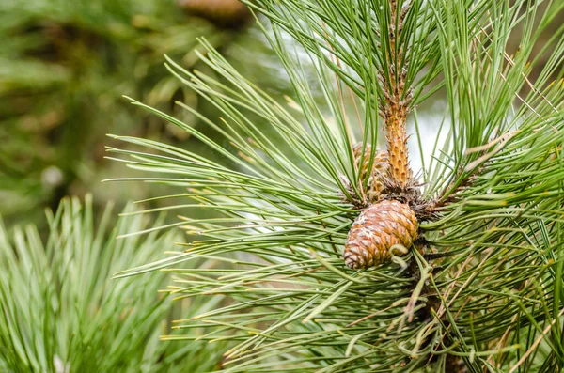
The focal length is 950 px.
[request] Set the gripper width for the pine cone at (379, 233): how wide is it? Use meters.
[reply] 0.032 m
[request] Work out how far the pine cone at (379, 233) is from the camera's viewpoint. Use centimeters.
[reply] 56.5 cm
